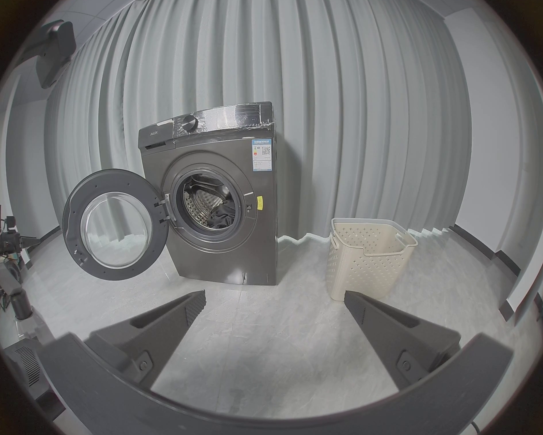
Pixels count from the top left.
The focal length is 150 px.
Query: Which has the lower depth value, the surface at (401, 154) or the surface at (382, 299)?
Result: surface at (382, 299)
Query: Quick one: depth of the surface at (199, 190), in inches?
Result: 34.6
Query: Work out how far the surface at (308, 203) is from the camera's viewpoint. (in inches)
Result: 44.3
Query: Which sits further from the lens, the surface at (291, 197) or the surface at (289, 124)?
Result: surface at (291, 197)
Query: What is the distance between the camera and the surface at (346, 194), in inches?
Result: 41.2
